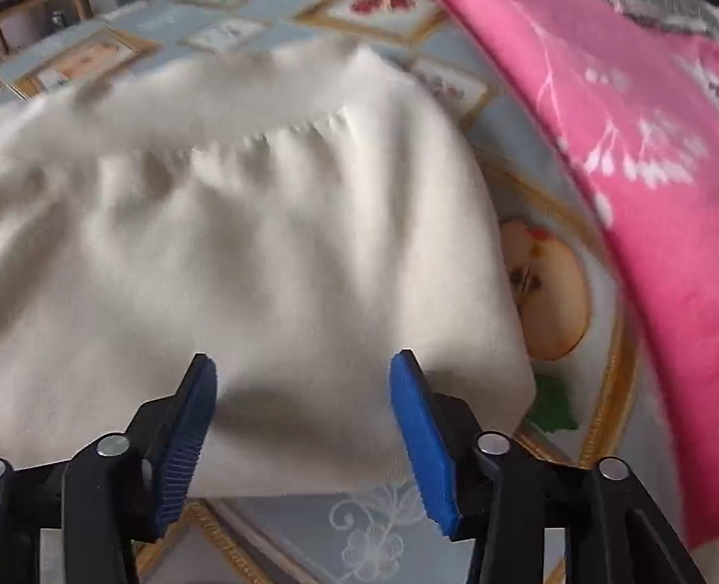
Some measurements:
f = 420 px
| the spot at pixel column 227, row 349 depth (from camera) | 14.5cm. |
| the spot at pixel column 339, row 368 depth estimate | 15.1cm. |
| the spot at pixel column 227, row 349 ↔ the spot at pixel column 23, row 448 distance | 9.0cm. |
